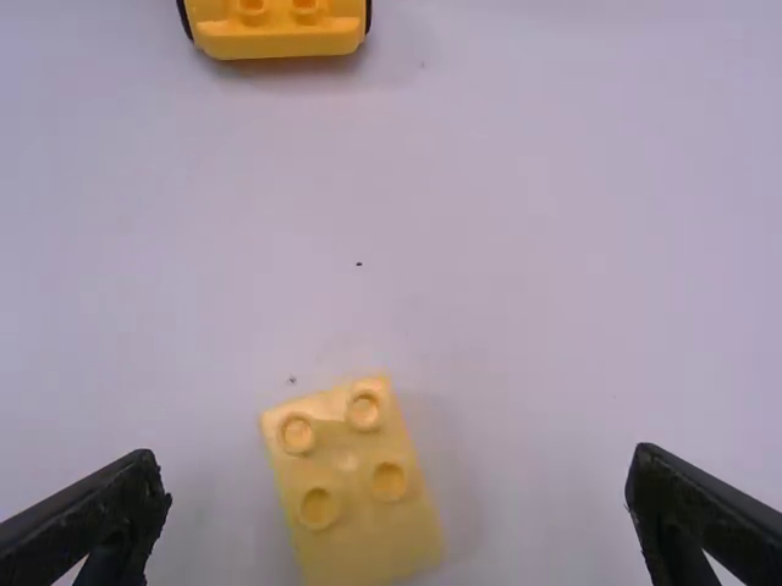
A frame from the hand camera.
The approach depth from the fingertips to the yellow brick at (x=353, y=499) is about 0.005m.
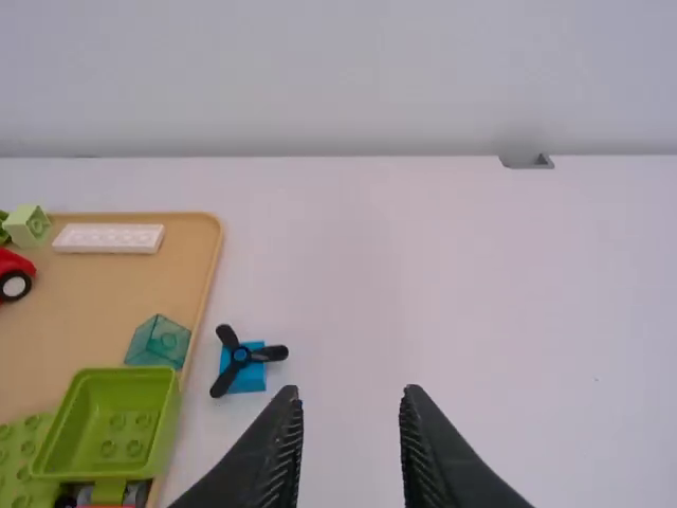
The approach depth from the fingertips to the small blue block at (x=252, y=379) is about 0.153m.
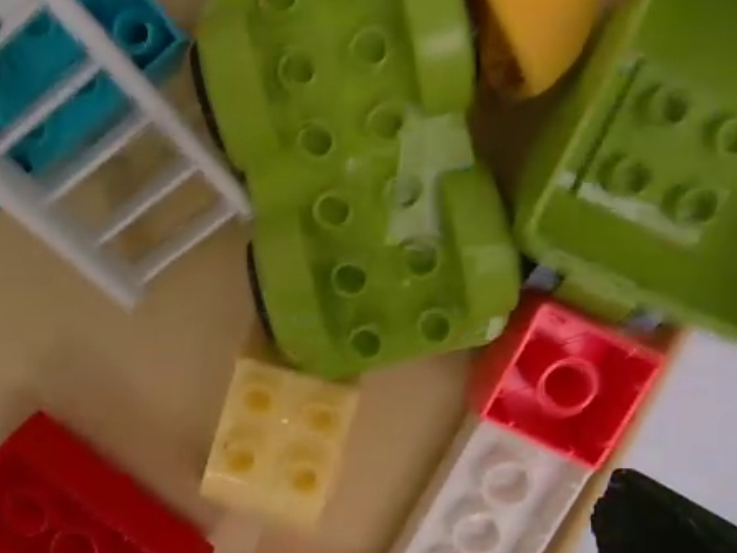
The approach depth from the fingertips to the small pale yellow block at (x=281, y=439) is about 0.061m.
